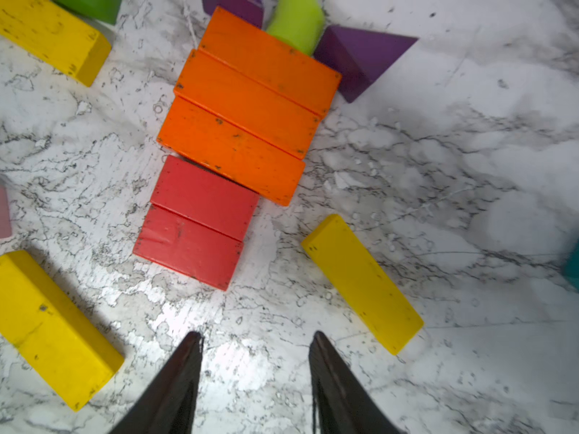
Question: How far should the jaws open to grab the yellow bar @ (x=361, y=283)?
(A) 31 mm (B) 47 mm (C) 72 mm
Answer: A

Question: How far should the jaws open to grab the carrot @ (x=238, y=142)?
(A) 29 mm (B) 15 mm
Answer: A

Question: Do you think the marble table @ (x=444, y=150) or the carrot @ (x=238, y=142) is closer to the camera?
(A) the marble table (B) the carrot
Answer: B

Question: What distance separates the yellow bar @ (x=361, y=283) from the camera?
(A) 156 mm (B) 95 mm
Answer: A

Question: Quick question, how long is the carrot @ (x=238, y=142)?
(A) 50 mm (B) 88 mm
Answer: B

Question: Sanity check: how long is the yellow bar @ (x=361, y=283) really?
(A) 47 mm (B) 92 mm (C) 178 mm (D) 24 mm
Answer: B

